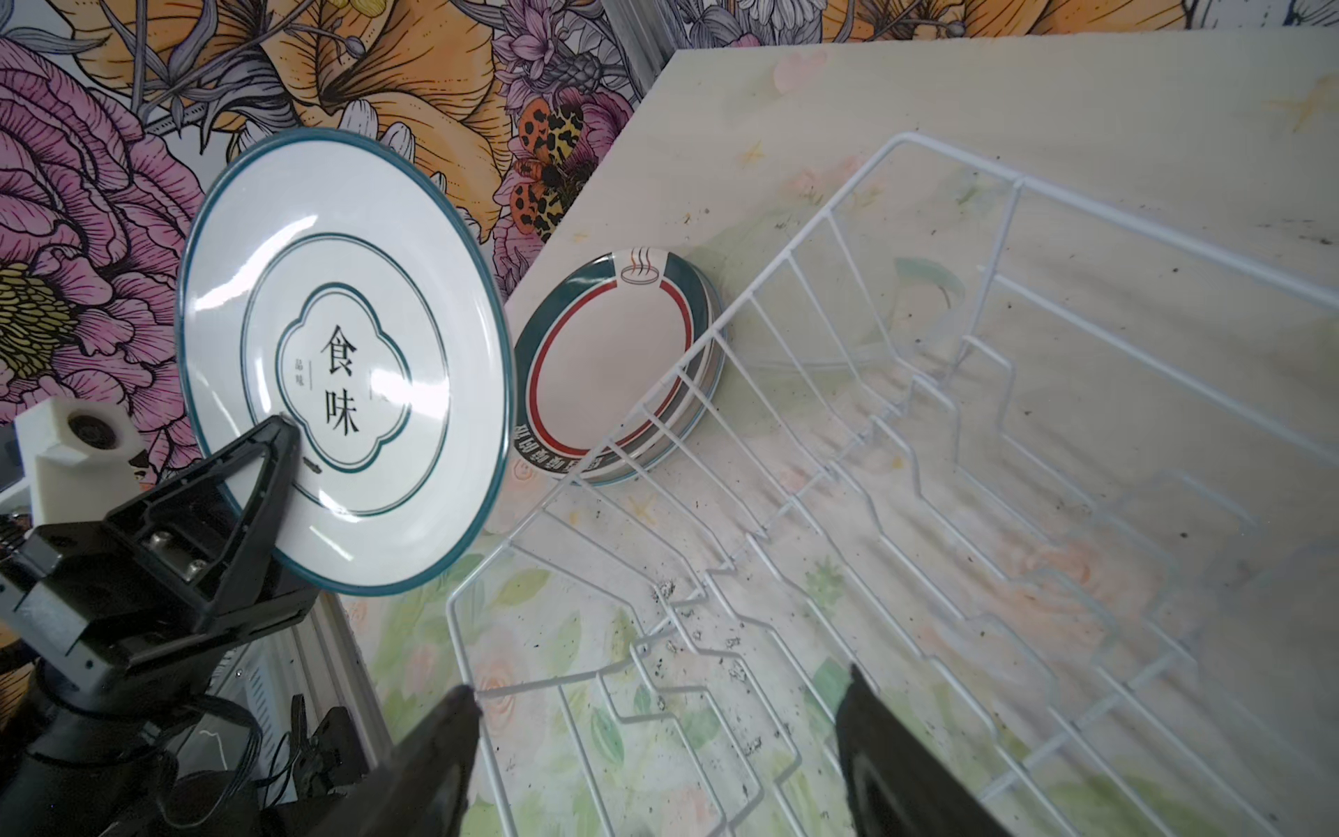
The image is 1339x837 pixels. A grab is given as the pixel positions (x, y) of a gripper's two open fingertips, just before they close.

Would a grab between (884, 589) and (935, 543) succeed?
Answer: Yes

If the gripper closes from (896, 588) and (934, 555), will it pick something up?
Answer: Yes

